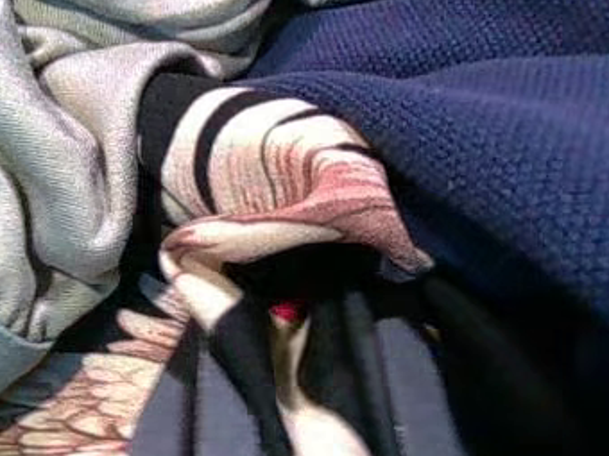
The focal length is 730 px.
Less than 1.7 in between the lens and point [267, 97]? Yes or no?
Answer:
no
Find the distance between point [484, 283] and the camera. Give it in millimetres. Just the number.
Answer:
84
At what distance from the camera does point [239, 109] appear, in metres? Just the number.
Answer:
0.090
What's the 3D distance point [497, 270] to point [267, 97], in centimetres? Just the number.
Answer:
3.4
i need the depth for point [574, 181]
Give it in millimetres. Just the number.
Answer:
65
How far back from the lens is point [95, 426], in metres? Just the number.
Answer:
0.097
